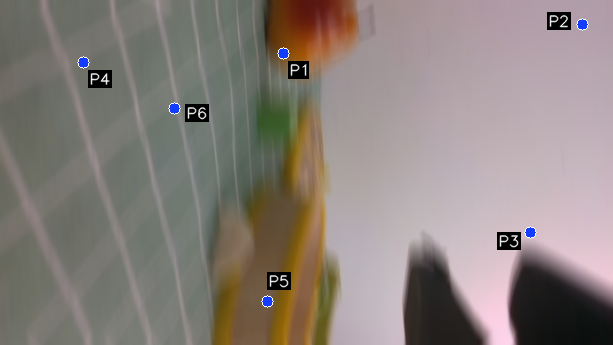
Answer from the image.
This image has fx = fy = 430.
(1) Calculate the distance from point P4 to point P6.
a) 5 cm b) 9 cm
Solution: b
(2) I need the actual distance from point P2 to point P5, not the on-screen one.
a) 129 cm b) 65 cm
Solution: b
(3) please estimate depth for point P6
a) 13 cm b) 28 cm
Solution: b
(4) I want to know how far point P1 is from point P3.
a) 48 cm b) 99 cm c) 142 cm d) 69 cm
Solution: d
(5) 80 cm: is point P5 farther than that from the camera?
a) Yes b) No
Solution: b
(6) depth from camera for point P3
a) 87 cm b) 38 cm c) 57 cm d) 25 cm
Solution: a
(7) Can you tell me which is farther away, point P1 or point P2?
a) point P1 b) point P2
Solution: b
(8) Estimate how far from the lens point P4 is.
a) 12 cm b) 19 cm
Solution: b
